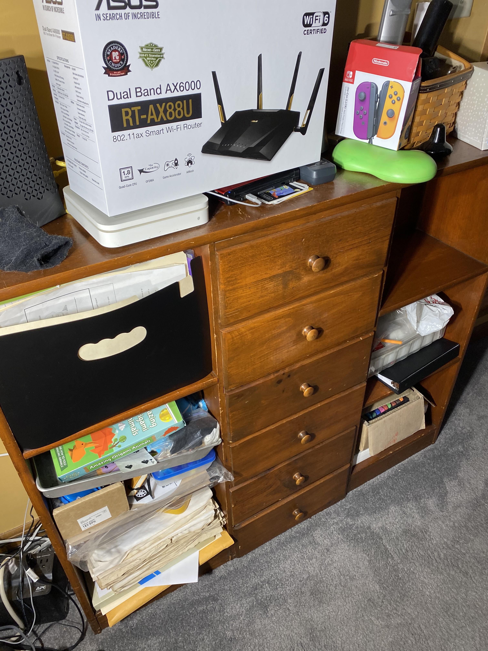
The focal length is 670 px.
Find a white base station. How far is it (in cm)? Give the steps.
Position in the image: (136, 219)
Edges: (77, 220), (207, 217)
Apparent span = √((207 - 77)² + (220 - 217)²) = 130 px
True span ≈ 17.5 cm
Distance from the camera = focal length × true span / apparent span = 670 × 17.5 / 130 = 90.2 cm
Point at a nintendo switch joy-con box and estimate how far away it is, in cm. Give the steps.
Position in the image: (378, 94)
Edges: (372, 143), (386, 43)
Apparent span = √((386 - 372)² + (143 - 43)²) = 101 px
True span ≈ 16.2 cm
Distance from the camera = focal length × true span / apparent span = 670 × 16.2 / 101 = 107.5 cm
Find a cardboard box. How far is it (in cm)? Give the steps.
Position in the image: (114, 441)
Edges: (54, 469), (179, 414)
Apparent span = √((179 - 54)² + (469 - 414)²) = 137 px
True span ≈ 22.0 cm
Distance from the camera = focal length × true span / apparent span = 670 × 22.0 / 137 = 107.6 cm
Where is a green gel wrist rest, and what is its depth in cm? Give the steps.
Position in the image: (385, 161)
Edges: (333, 152), (436, 172)
Apparent span = √((436 - 333)² + (172 - 152)²) = 105 px
True span ≈ 16.6 cm
Distance from the camera = focal length × true span / apparent span = 670 × 16.6 / 105 = 105.9 cm
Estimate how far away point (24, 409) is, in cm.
94.5
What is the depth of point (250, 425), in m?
1.168
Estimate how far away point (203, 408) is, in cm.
121.4
